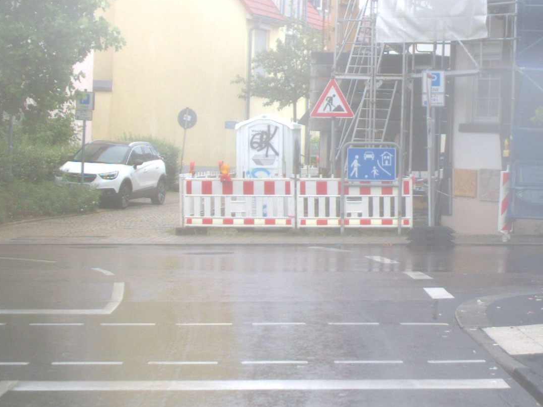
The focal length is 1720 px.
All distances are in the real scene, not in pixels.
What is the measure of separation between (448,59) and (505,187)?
268cm

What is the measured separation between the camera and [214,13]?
5758 cm

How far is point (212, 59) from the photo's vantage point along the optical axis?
57.7 metres

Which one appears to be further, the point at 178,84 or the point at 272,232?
the point at 178,84

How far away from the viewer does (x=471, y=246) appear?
29301 millimetres

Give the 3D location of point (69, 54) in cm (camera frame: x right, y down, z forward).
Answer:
(-427, -313, 3654)

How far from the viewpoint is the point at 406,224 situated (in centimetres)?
3147

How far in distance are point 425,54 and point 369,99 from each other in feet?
5.66

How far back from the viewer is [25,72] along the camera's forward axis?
38145 mm

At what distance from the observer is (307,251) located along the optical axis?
31666 millimetres

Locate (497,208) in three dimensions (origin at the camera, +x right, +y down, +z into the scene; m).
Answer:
(4.14, 0.08, 31.50)

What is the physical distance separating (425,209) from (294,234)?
3.99 meters

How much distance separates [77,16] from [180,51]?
23.5 metres

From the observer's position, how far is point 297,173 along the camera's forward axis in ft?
108

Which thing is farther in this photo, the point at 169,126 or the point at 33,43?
the point at 169,126

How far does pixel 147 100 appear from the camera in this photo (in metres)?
58.4

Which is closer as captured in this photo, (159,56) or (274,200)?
(274,200)

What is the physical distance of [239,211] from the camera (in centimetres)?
3205

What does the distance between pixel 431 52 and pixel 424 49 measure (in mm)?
2660

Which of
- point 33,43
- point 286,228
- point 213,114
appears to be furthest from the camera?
point 213,114

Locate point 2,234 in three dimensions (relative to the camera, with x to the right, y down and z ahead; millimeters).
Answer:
(-5055, 570, 32541)

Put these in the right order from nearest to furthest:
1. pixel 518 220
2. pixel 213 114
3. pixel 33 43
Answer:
pixel 518 220 < pixel 33 43 < pixel 213 114

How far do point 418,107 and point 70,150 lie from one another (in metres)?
13.1
